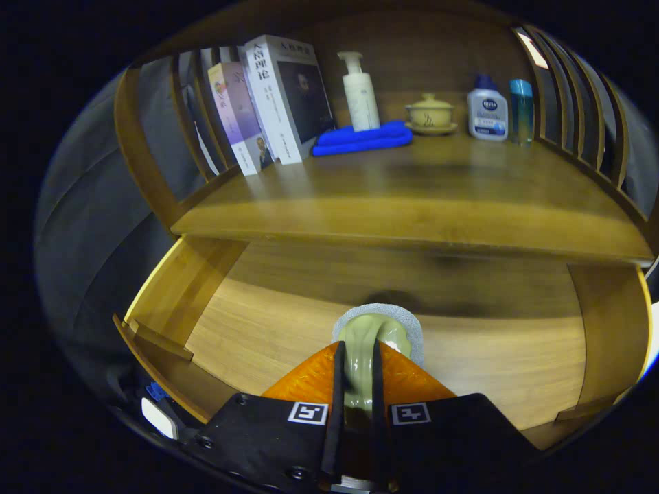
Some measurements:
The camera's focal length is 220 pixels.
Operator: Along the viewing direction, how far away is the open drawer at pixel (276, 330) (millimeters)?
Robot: roughly 224 millimeters
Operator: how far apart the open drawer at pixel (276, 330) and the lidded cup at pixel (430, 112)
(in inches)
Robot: roughly 15.0 inches
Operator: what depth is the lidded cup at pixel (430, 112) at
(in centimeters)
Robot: roughly 24.3 centimeters
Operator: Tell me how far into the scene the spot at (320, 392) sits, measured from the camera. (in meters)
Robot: roughly 0.080 meters
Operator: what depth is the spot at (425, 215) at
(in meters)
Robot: roughly 0.133 meters
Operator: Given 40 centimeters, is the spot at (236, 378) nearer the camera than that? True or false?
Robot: true
